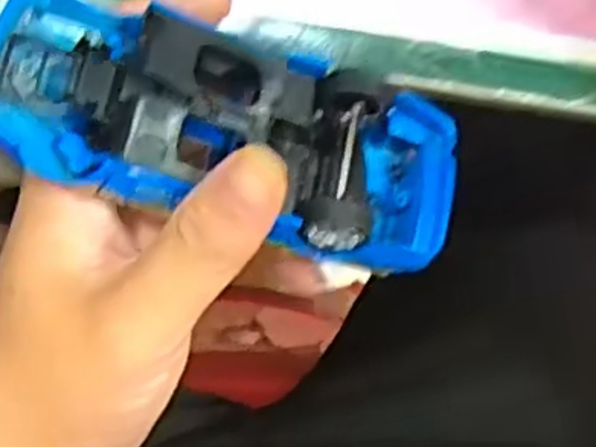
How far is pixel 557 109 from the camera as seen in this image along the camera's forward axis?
32.8cm

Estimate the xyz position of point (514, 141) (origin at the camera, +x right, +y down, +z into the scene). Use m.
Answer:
(0.112, -0.043, 0.489)

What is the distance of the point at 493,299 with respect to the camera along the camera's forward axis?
1.608 feet

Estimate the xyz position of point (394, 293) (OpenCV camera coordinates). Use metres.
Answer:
(0.051, 0.038, 0.505)

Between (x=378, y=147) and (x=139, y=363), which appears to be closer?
(x=139, y=363)

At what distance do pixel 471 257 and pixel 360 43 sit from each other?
206mm

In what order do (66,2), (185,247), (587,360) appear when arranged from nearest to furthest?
1. (185,247)
2. (66,2)
3. (587,360)

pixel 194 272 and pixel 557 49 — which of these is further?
pixel 557 49

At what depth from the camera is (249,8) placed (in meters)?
0.314

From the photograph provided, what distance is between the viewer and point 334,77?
10.43 inches

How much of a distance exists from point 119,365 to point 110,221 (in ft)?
0.137

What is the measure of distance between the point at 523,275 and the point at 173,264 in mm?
297

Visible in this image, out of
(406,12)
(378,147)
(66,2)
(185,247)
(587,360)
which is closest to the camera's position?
(185,247)

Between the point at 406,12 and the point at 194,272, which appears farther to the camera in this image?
the point at 406,12

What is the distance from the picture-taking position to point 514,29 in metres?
0.323

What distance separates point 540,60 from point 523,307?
0.624 feet

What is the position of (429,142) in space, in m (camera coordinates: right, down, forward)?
(0.039, -0.024, 0.282)

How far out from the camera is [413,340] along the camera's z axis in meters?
0.499

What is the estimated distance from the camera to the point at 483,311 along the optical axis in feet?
1.611

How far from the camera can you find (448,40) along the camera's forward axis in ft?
1.054

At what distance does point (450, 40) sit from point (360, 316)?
0.719ft

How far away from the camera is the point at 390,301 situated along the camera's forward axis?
504mm

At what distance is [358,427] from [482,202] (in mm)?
135
